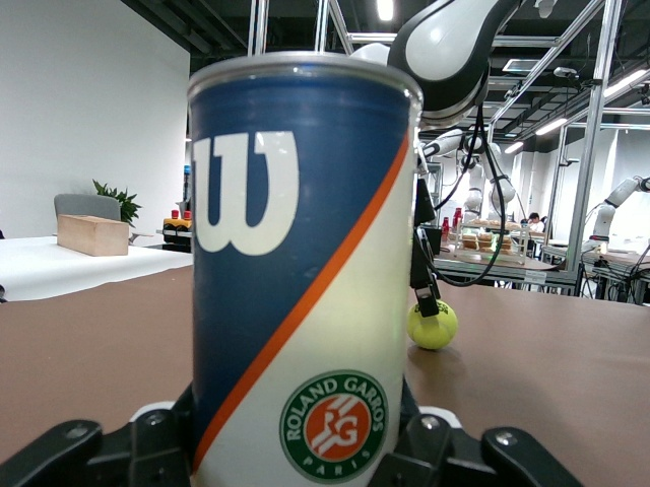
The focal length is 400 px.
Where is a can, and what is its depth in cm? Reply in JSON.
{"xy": [303, 136], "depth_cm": 9.0}
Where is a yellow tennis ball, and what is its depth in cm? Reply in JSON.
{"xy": [432, 332], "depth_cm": 50.2}
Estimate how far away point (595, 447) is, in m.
0.316
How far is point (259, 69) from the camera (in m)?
0.088
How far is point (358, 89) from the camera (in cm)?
9.0
